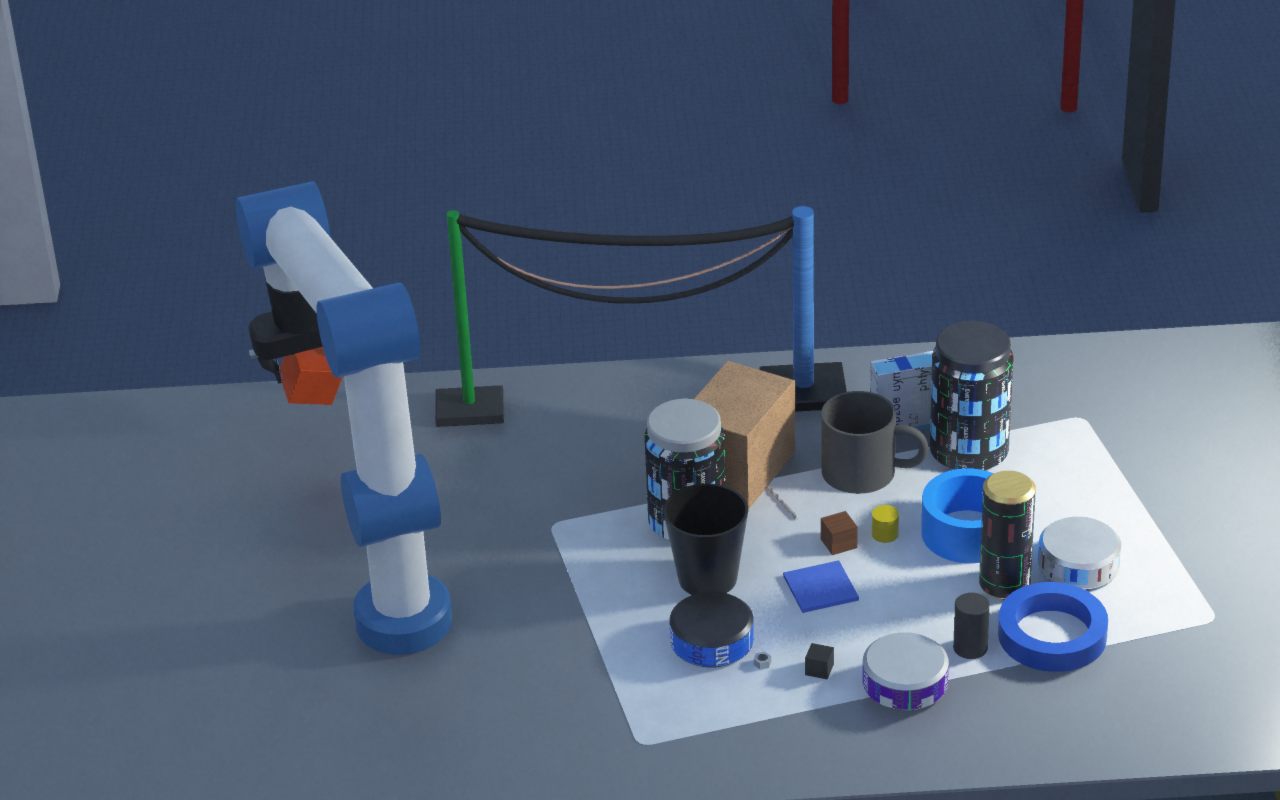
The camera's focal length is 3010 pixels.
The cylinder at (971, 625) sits 10 feet from the camera.
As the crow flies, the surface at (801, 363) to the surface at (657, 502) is 1 foot.
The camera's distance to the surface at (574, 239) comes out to 11 feet.
